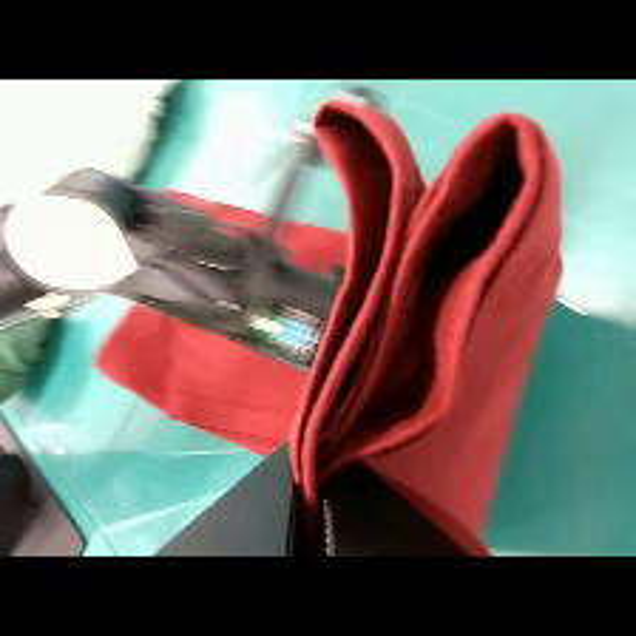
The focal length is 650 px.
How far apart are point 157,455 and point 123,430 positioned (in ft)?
0.181

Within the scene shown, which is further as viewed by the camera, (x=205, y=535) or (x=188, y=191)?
(x=188, y=191)

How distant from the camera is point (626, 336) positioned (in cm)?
38.5

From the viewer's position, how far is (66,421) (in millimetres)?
693

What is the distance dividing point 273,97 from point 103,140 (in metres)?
0.217

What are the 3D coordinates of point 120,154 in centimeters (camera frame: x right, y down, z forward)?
(-16.1, -20.7, 67.8)

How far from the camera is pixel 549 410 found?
406mm

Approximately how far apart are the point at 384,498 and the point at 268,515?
0.024 meters

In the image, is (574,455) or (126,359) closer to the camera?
(574,455)

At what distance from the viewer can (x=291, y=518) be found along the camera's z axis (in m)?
0.124

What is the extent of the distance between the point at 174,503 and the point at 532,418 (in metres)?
0.321

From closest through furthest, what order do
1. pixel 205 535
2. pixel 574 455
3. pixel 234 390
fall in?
pixel 205 535
pixel 574 455
pixel 234 390

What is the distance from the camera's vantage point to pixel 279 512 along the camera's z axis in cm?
12.2

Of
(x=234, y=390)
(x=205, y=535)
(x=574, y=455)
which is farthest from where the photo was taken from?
(x=234, y=390)

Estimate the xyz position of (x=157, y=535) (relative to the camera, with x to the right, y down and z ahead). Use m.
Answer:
(-0.107, 0.165, 0.592)

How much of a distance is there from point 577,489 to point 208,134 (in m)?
0.446

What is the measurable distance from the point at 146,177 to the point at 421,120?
0.994ft

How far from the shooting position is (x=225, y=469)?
1.817 feet

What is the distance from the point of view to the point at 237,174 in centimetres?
59.1

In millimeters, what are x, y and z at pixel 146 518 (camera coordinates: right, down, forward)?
(-120, 152, 604)

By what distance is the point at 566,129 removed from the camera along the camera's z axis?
0.421 m

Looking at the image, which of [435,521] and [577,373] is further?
[577,373]

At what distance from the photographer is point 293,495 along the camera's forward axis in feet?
0.431
